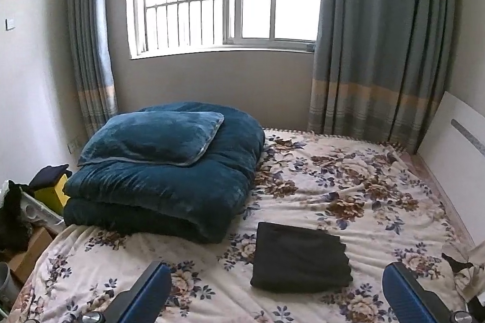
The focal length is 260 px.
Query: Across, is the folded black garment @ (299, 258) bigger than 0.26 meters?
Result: Yes
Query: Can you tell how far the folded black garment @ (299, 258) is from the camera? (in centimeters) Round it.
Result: 84 centimeters
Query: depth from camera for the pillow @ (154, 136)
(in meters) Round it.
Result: 1.00 meters
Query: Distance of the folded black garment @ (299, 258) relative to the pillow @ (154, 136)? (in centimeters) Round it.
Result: 78 centimeters
